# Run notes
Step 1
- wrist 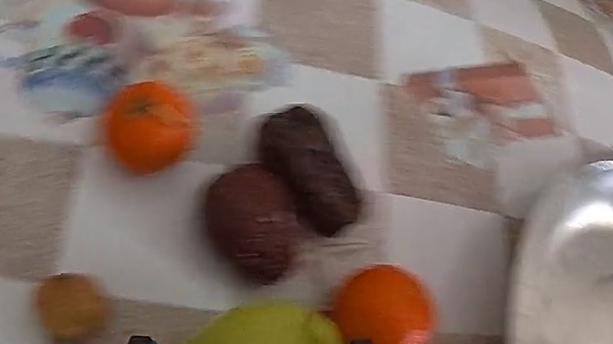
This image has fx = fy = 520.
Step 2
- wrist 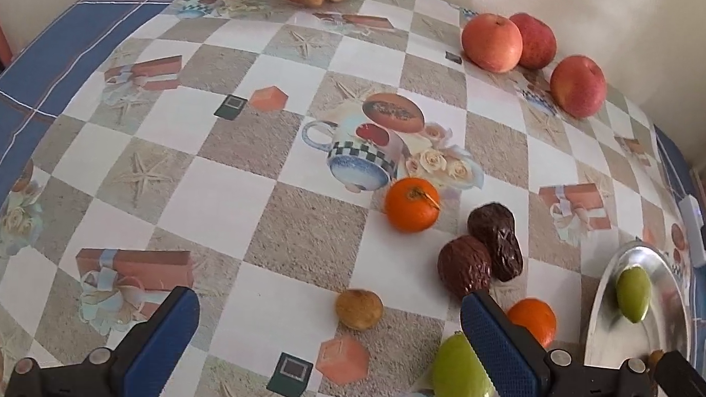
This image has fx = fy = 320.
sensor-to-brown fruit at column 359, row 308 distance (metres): 0.161
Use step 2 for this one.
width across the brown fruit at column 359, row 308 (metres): 0.027
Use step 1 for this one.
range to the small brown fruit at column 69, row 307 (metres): 0.165
